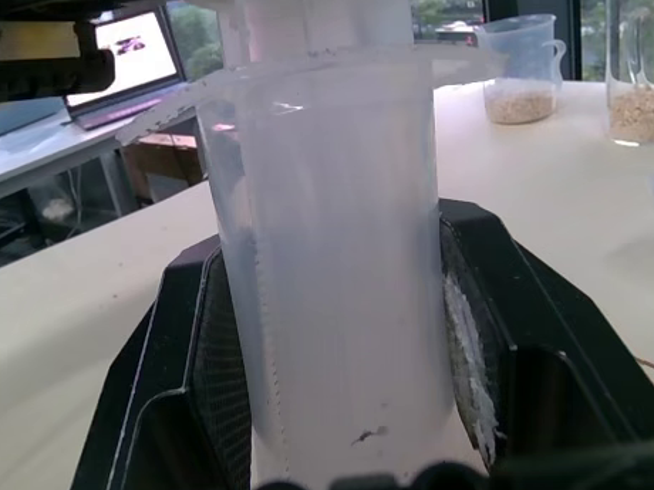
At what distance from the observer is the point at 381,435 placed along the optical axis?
0.267 ft

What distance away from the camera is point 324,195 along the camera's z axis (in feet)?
0.238

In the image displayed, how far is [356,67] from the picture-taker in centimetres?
7.0

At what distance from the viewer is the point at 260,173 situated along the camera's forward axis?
0.240 feet

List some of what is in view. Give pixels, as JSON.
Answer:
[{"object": "clear syringe", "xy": [330, 209]}]

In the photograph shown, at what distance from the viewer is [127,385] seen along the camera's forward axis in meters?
0.063

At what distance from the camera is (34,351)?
0.322m

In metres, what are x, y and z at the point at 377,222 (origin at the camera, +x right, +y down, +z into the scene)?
(0.006, -0.003, 0.074)

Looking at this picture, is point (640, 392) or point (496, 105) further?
point (496, 105)

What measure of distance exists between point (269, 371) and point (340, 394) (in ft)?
0.034

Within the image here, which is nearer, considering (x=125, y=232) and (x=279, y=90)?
(x=279, y=90)

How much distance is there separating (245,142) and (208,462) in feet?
0.130

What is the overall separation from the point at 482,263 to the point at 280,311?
0.027 m

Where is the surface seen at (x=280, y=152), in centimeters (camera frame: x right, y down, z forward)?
(-0.6, -1.2, 7.2)

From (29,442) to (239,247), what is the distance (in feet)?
0.764

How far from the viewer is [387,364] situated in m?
0.079

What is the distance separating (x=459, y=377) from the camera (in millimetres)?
81
